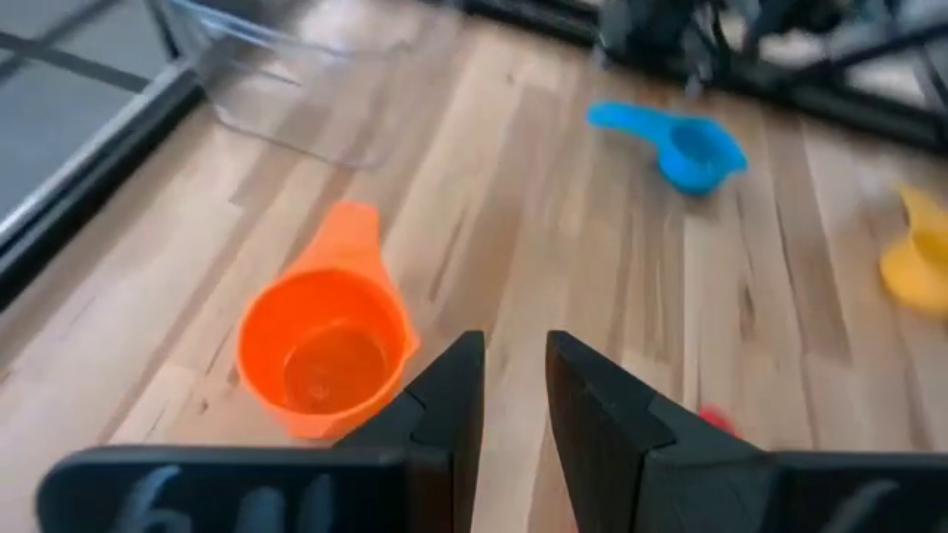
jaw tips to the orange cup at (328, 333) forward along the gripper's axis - 16.4 cm
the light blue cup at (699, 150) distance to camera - 42.0 cm
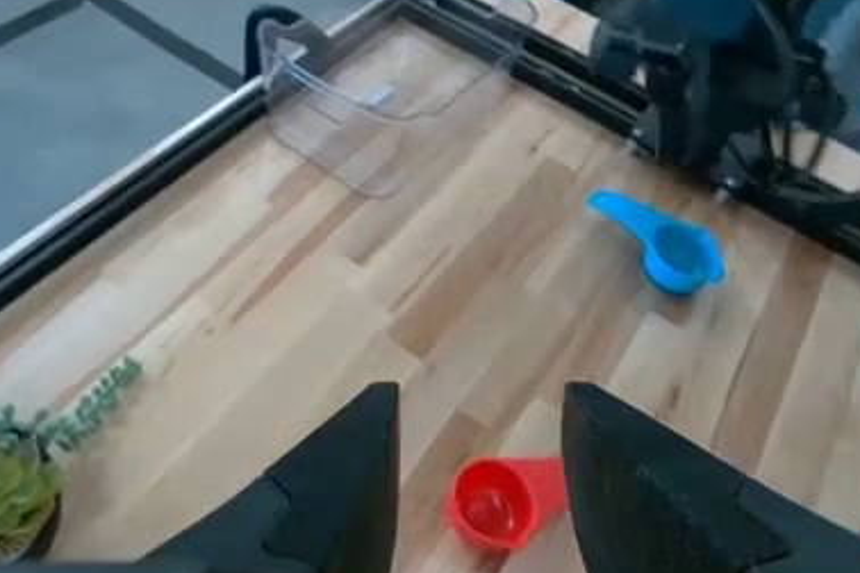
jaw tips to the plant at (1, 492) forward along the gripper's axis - 24.0 cm
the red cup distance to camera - 51.8 cm
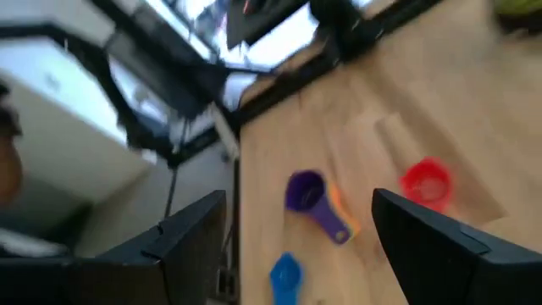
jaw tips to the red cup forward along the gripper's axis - 24.3 cm
